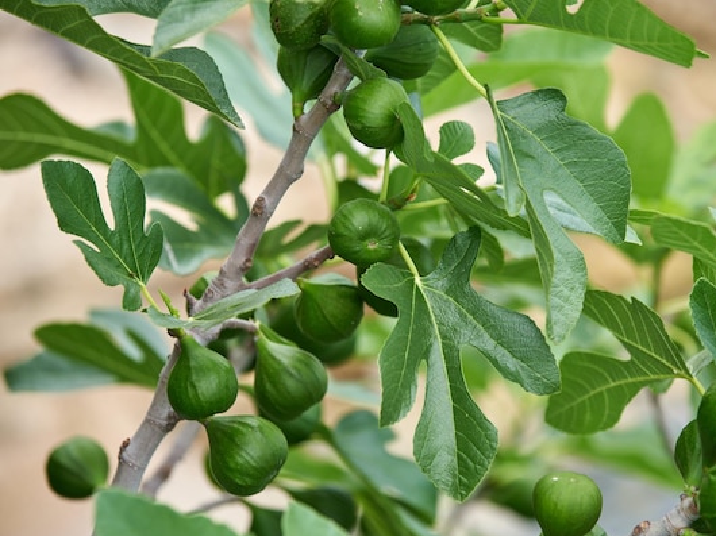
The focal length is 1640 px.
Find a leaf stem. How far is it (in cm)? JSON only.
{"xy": [458, 62], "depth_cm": 86.6}
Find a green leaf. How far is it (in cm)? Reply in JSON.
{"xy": [441, 347], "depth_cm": 87.6}
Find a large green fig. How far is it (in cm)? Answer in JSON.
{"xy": [285, 377], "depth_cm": 90.4}
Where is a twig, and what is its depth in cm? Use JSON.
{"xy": [276, 189], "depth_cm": 88.4}
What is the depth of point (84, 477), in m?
1.097
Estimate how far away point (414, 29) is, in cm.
88.0
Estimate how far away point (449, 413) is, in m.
0.857
